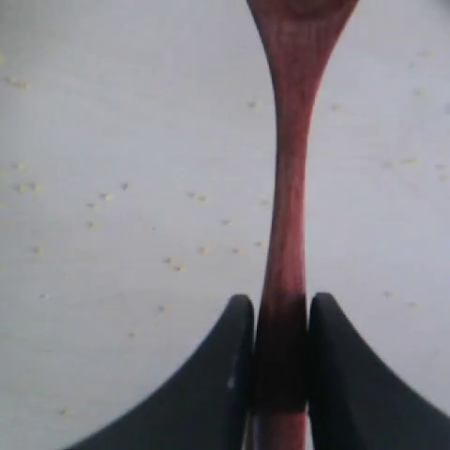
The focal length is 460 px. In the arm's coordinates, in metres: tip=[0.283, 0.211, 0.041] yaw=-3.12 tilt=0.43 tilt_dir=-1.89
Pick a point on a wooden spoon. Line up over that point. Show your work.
Wooden spoon: pixel (300, 30)
Going straight down, the gripper lands at: (280, 327)
Error right in the picture ~ 0.001 m
Error up in the picture ~ 0.070 m
Picture right, in the arm's axes = (cos(yaw), sin(yaw)) = (cos(-3.12), sin(-3.12)) = (-1.000, -0.022)
Picture up, in the arm's axes = (-sin(yaw), cos(yaw)) = (0.022, -1.000)
Move = error right * picture right + error up * picture up = 0.001 * (-1.000, -0.022) + 0.070 * (0.022, -1.000) = (0.001, -0.070) m
Goal = tip + move = (0.283, 0.211) + (0.001, -0.070) = (0.284, 0.141) m
Length of the move = sqrt(0.001**2 + (-0.070)**2) = 0.070 m
Lined up to begin with (within 0.02 m)? 0.070 >= 0.02, so no
